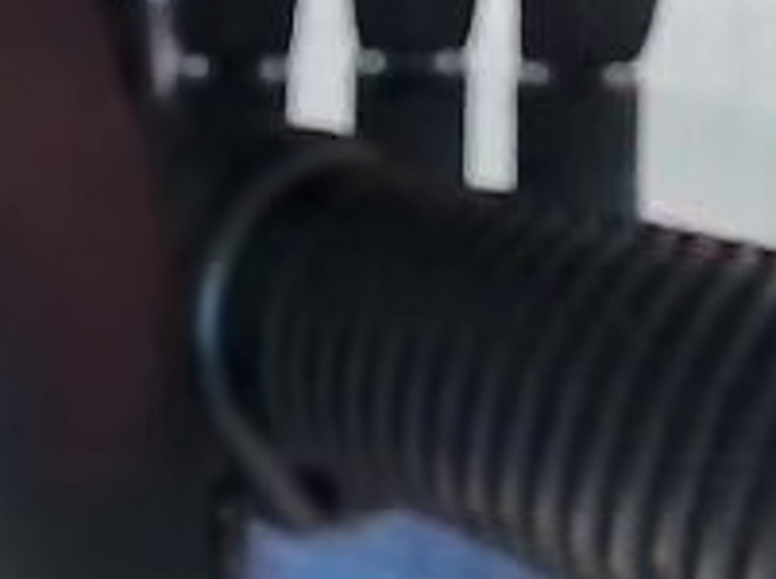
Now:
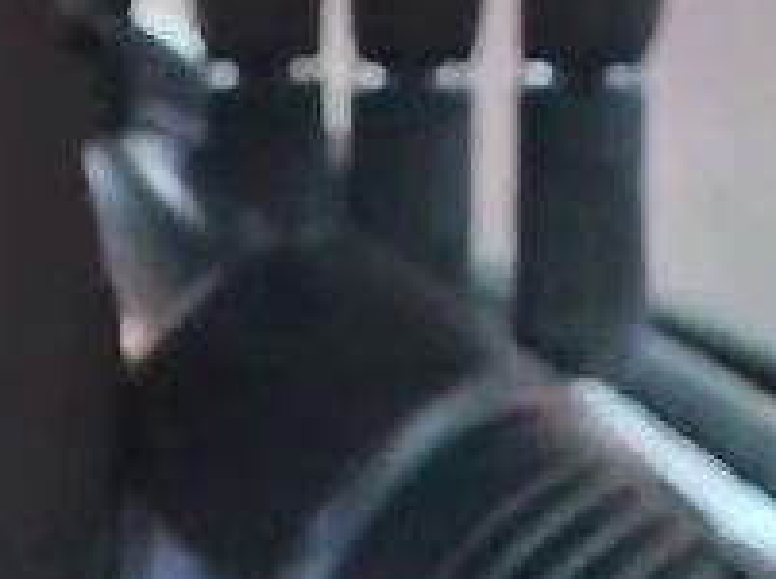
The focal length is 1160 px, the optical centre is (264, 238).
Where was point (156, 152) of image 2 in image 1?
out of view
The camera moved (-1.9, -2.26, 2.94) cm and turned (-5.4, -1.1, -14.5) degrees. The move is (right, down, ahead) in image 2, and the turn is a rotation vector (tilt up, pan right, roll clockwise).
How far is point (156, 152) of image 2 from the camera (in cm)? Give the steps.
Same point in image 1: out of view, so can't triangulate
Depth ≈ 12.8 cm
